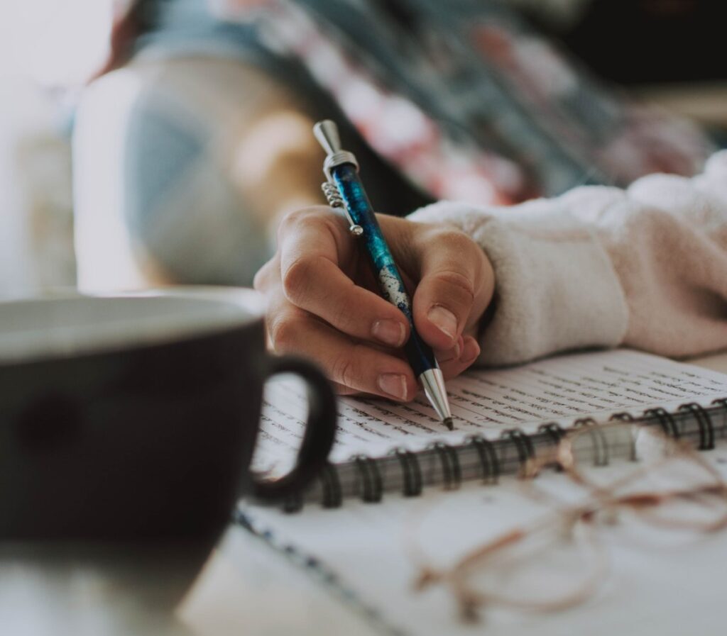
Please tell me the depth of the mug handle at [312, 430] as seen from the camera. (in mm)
351mm
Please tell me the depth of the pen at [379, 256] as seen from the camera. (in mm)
479mm
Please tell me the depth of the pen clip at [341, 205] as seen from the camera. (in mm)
506mm
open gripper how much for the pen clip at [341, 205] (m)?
0.006m
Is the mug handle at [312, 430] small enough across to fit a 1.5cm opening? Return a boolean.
false
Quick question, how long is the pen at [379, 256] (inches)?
5.3in
